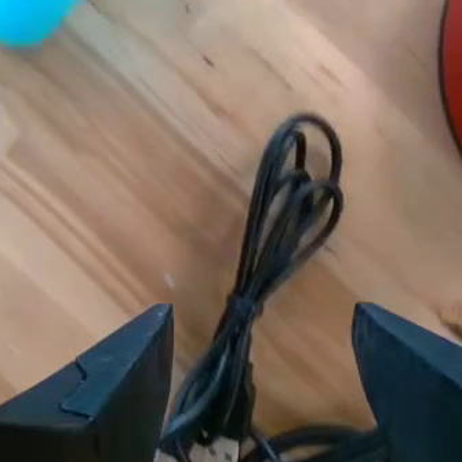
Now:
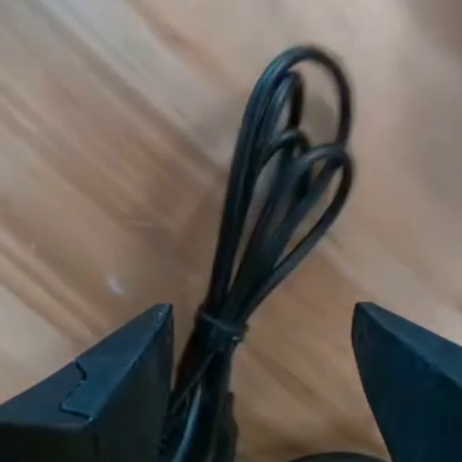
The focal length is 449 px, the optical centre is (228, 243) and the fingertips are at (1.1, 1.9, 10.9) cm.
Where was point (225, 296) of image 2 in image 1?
[248, 284]
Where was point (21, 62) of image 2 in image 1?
[117, 124]
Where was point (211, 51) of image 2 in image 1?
[243, 118]
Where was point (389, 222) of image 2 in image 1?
[375, 241]
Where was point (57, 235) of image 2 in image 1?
[131, 242]
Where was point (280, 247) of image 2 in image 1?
[289, 252]
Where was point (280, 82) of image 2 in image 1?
[287, 136]
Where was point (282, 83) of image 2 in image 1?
[288, 137]
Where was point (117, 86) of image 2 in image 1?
[179, 140]
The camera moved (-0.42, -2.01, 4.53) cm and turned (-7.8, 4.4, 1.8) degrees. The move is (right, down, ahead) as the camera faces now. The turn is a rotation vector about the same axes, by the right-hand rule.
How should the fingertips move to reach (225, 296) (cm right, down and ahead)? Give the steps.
Match in image 1: (248, 284)
Lens distortion: small
Corrected for the turn = (248, 284) rotated by (7.8, -4.4, -1.8) degrees = (214, 223)
Parallax in y = 223 - 296 = -73 px
Pixels from centre = 223 - 243 = -20 px
Depth = (focal length · move down - pixels from centre · move ahead) / parallax = (449 · (-2.01) - (-20) · 4.53) / (-73) = (-902.49 - (-90.6)) / (-73) = -811.89 / (-73) = 11.1 cm
Right of the camera = (x - centre x) · depth / focal length = (225 - 228) · 11.1 / 449 = -0.1 cm
Down from the camera = (y - centre y) · depth / focal length = (296 - 243) · 11.1 / 449 = 1.3 cm
Offset = (right, down, depth) - fingertips = (-0.1, 1.3, 11.1) - (1.1, 1.9, 10.9) = (-1.2, -0.6, 0.2) cm
Between the fingers? yes
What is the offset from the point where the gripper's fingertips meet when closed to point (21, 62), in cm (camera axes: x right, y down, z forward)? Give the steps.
Match in image 1: (117, 124)
Lens distortion: small
Corrected for the turn = (117, 124) rotated by (7.8, -4.4, -1.8) degrees = (68, 56)
Parallax in x = 68 - 21 = 47 px
Pixels from centre = 68 - 228 = -160 px
Depth = (focal length · move right - pixels from centre · move ahead) / parallax = (449 · (-0.42) - (-160) · 4.53) / 47 = (-188.58 - (-724.8)) / 47 = 536.22 / 47 = 11.4 cm
Right of the camera = (x - centre x) · depth / focal length = (21 - 228) · 11.4 / 449 = -5.3 cm
Down from the camera = (y - centre y) · depth / focal length = (62 - 243) · 11.4 / 449 = -4.6 cm
Offset = (right, down, depth) - fingertips = (-5.3, -4.6, 11.4) - (1.1, 1.9, 10.9) = (-6.4, -6.5, 0.5) cm
Between the fingers? no
